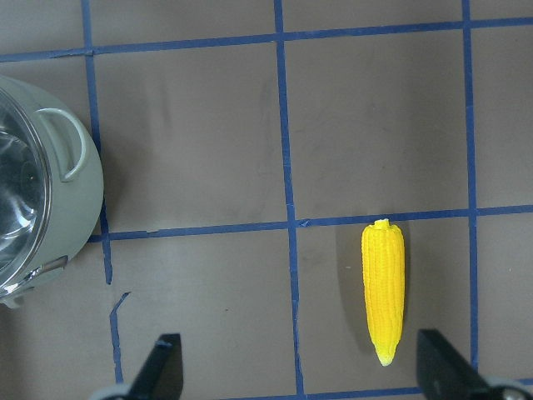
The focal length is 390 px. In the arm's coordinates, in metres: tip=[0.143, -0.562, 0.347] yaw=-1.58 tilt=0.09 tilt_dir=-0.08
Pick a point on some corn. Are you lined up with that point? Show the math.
Corn: at (381, 242)
Going straight down, the gripper lands at: (278, 240)
Error right in the image ~ 0.123 m
Error up in the image ~ 0.001 m
Image right, in the arm's axes = (cos(yaw), sin(yaw)) = (cos(-1.58), sin(-1.58)) = (-0.009, -1.000)
Image up, in the arm's axes = (-sin(yaw), cos(yaw)) = (1.000, -0.009)
Move = error right * image right + error up * image up = 0.123 * (-0.009, -1.000) + 0.001 * (1.000, -0.009) = (0.000, -0.123) m
Goal = tip + move = (0.143, -0.562) + (0.000, -0.123) = (0.143, -0.685) m
Distance to move = sqrt(0.000**2 + (-0.123)**2) = 0.123 m
Lined up (within 0.02 m)? 0.123 >= 0.02, so no
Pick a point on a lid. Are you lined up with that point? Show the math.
Lid: at (25, 191)
Going straight down, the gripper lands at: (278, 240)
Error right in the image ~ -0.304 m
Error up in the image ~ 0.070 m
Image right, in the arm's axes = (cos(yaw), sin(yaw)) = (cos(-1.58), sin(-1.58)) = (-0.009, -1.000)
Image up, in the arm's axes = (-sin(yaw), cos(yaw)) = (1.000, -0.009)
Move = error right * image right + error up * image up = -0.304 * (-0.009, -1.000) + 0.070 * (1.000, -0.009) = (0.073, 0.303) m
Goal = tip + move = (0.143, -0.562) + (0.073, 0.303) = (0.216, -0.259) m
Distance to move = sqrt(0.073**2 + 0.303**2) = 0.312 m
Lined up (within 0.02 m)? 0.312 >= 0.02, so no
